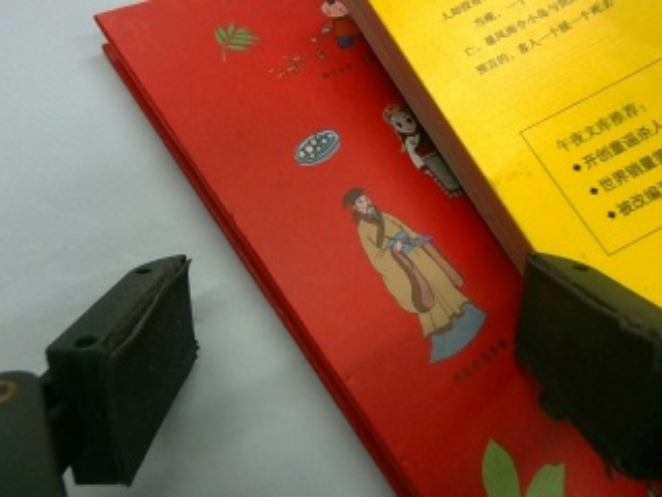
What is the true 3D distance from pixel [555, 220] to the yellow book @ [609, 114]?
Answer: About 34 mm, straight-line.
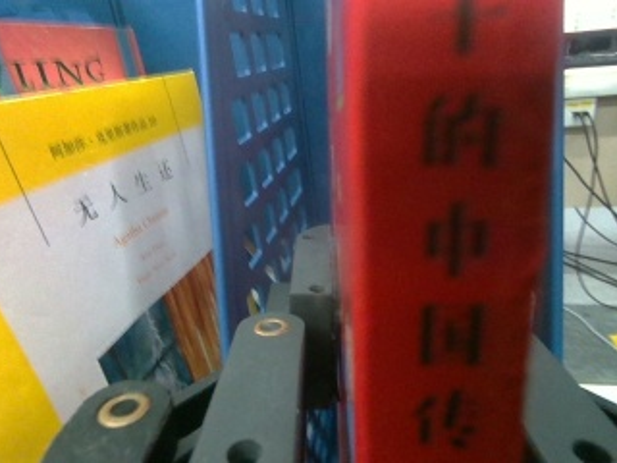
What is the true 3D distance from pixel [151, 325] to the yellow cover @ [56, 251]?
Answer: About 42 mm, straight-line.
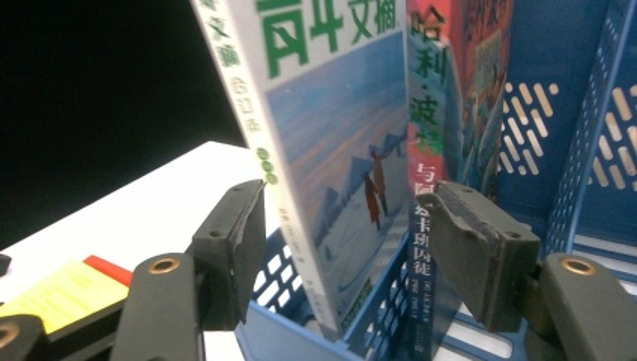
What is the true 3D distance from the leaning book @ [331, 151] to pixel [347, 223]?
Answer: About 54 mm, straight-line.
